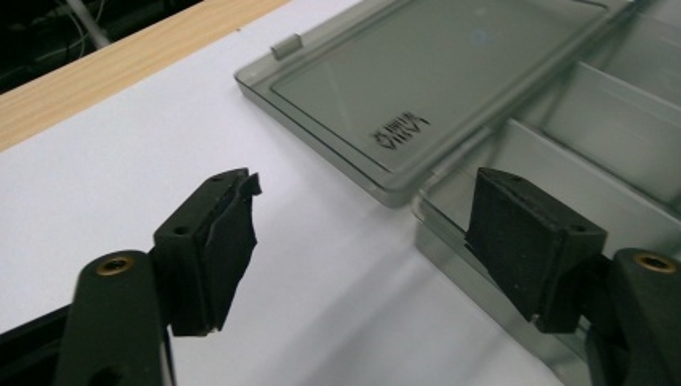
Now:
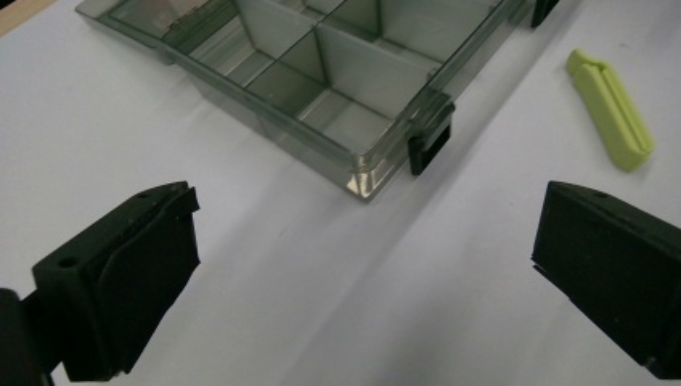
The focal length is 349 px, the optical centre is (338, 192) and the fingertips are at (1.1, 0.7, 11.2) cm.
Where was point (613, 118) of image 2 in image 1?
out of view
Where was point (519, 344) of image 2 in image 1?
out of view
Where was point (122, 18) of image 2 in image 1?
[285, 95]
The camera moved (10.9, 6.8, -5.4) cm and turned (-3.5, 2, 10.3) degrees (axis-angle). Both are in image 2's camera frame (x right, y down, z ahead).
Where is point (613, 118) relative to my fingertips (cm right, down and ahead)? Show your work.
Same point in image 1: out of view, so can't triangulate
Depth ≈ 15.1 cm
Right of the camera = (x - centre x) · depth / focal length = (613 - 338) · 15.1 / 349 = 11.9 cm
Down from the camera = (y - centre y) · depth / focal length = (118 - 192) · 15.1 / 349 = -3.2 cm
From the fingertips = (right, down, depth) - fingertips = (11.9, -3.2, 15.1) - (1.1, 0.7, 11.2) = (10.8, -3.9, 3.9) cm
Between the fingers? no
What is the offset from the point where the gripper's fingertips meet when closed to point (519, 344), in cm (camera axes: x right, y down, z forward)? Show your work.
Same point in image 1: out of view, so can't triangulate
Depth ≈ 12.5 cm
Right of the camera = (x - centre x) · depth / focal length = (519 - 338) · 12.5 / 349 = 6.5 cm
Down from the camera = (y - centre y) · depth / focal length = (344 - 192) · 12.5 / 349 = 5.4 cm
From the fingertips = (right, down, depth) - fingertips = (6.5, 5.4, 12.5) - (1.1, 0.7, 11.2) = (5.4, 4.7, 1.3) cm
Between the fingers? no
